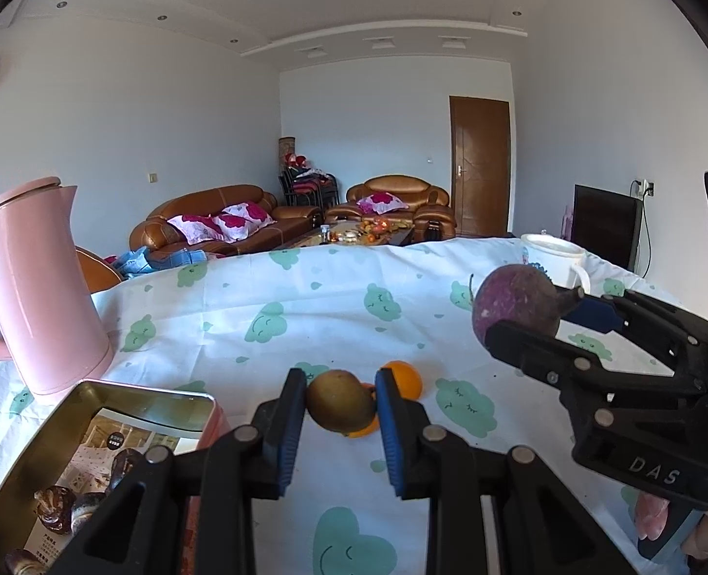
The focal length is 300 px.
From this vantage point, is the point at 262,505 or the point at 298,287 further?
the point at 298,287

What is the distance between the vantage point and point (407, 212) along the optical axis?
3.41 metres

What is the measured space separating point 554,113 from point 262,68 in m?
3.95

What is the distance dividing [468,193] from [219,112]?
351.1 centimetres

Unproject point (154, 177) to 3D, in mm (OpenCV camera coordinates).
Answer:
(-1878, -1079, 2228)

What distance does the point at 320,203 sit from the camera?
392.1 centimetres

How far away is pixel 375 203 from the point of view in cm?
343.0

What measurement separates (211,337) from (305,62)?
15.889ft

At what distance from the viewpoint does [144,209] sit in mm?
2191

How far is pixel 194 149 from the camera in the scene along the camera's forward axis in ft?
8.73

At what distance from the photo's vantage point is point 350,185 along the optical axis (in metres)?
4.29

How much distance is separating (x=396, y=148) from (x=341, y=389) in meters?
4.39

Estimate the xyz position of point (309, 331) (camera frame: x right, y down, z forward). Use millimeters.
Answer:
(-49, 49, 326)

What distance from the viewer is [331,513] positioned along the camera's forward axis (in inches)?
5.32

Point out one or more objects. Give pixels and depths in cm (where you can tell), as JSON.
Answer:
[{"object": "open metal tin", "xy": [101, 456]}, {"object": "pink kettle", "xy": [37, 286]}, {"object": "brownish-green round fruit", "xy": [340, 400], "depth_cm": 10.5}, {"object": "cloud-print tablecloth", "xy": [261, 320], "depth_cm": 34.1}]

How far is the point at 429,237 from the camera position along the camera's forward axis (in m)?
3.13

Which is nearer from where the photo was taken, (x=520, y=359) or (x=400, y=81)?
(x=520, y=359)

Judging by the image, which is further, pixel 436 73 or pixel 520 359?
pixel 436 73
